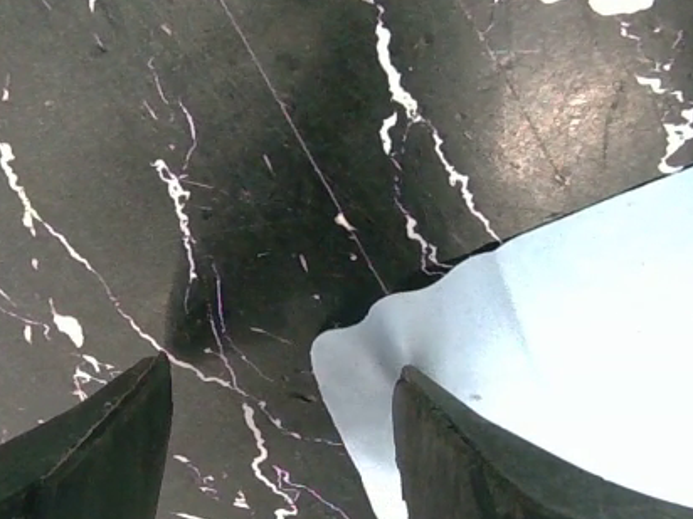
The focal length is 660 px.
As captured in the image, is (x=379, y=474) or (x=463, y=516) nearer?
(x=463, y=516)

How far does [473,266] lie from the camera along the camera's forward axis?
0.14 metres

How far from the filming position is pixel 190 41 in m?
0.12

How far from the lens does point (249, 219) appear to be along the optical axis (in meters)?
0.14

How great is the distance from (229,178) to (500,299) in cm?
6.2

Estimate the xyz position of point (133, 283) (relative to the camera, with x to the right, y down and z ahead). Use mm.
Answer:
(-48, 5, 144)

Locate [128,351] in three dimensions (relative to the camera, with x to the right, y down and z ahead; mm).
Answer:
(-52, 22, 152)

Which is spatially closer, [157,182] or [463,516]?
[463,516]

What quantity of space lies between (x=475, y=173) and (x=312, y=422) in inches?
2.77

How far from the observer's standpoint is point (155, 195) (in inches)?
5.33

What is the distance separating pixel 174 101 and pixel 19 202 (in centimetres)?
4.2

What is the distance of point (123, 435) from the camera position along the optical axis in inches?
4.13

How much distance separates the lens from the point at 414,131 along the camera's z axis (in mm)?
129

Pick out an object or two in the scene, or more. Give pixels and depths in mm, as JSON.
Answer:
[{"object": "cloth", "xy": [631, 372], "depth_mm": 150}]

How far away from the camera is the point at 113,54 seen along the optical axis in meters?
0.12

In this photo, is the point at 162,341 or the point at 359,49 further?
the point at 162,341

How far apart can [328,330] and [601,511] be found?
0.09 meters

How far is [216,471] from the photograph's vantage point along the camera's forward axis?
0.17m
